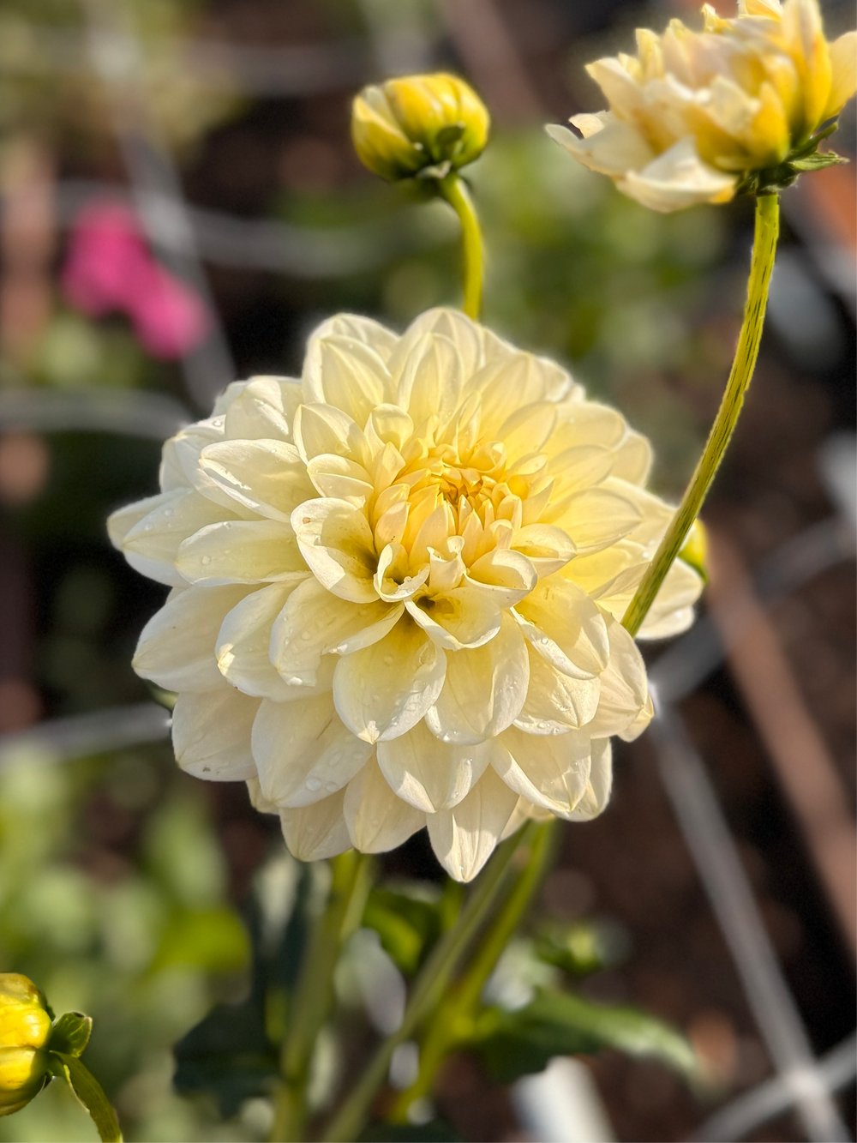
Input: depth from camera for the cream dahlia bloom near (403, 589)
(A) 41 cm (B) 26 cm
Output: (B) 26 cm
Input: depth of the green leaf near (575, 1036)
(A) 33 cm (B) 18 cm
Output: (A) 33 cm
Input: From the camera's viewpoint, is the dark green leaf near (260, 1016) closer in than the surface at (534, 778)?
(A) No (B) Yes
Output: (A) No
